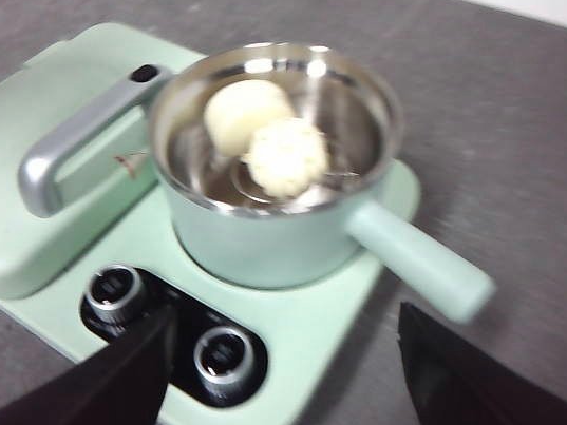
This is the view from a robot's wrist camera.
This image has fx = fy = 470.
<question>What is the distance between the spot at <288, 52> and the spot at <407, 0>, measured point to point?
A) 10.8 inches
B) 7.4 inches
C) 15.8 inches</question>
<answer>C</answer>
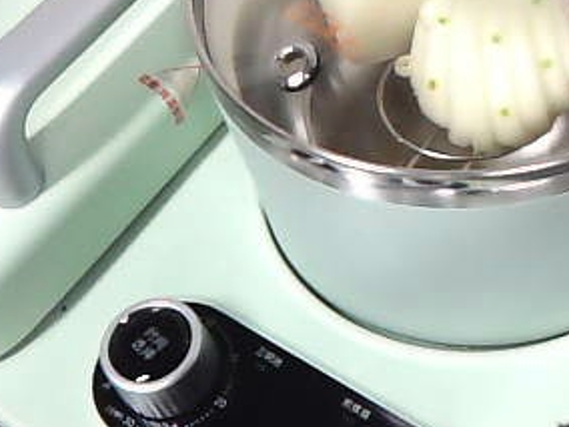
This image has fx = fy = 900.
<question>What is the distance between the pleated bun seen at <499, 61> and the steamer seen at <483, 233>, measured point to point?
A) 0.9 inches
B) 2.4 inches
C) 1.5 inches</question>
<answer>B</answer>
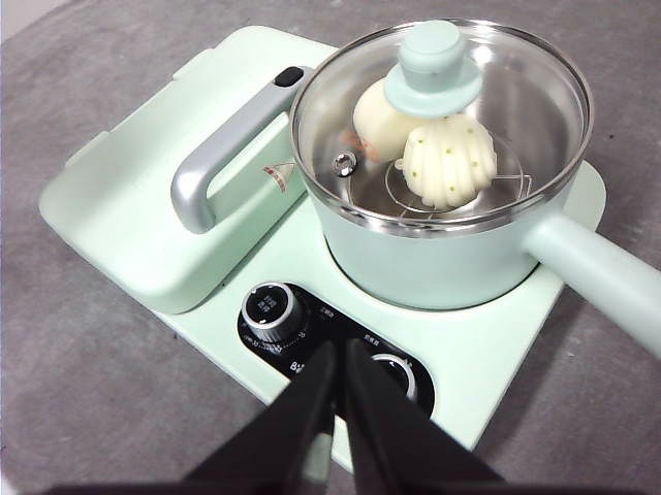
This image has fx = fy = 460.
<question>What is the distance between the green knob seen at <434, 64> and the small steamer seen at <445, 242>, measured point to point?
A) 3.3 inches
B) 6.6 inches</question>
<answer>A</answer>
